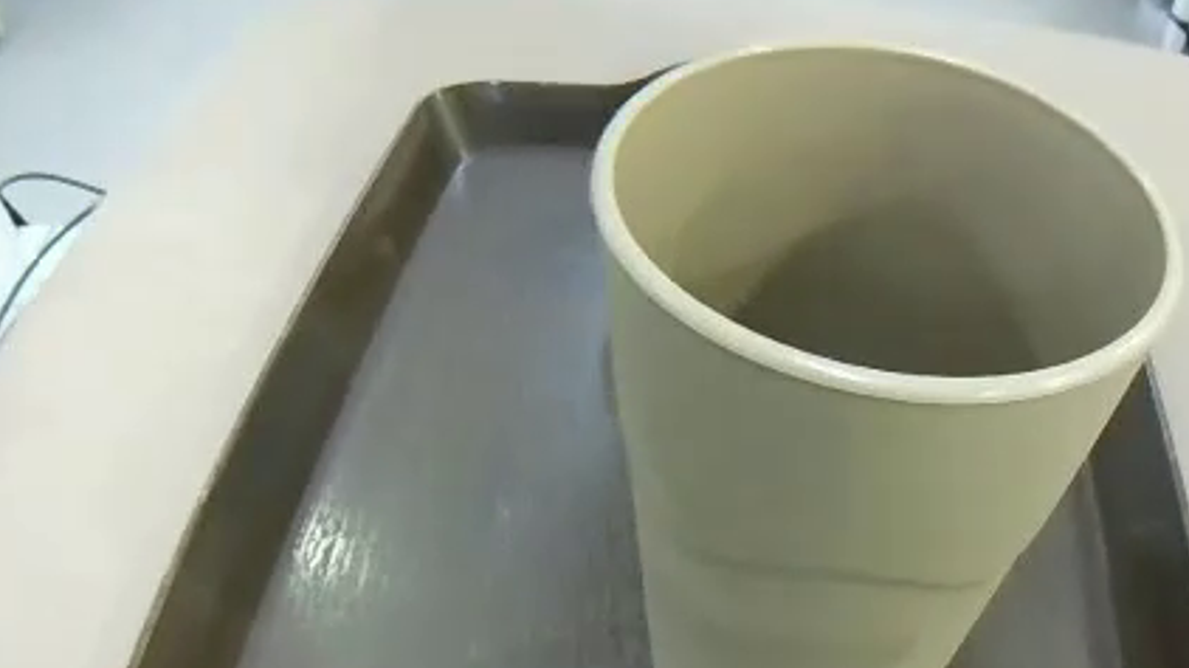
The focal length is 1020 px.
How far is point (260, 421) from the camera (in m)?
0.289
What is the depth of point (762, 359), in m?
0.121
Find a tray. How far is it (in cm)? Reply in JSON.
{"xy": [409, 553], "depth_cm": 28.8}
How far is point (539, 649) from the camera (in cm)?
27.1
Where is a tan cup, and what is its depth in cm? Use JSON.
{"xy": [891, 286], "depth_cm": 20.0}
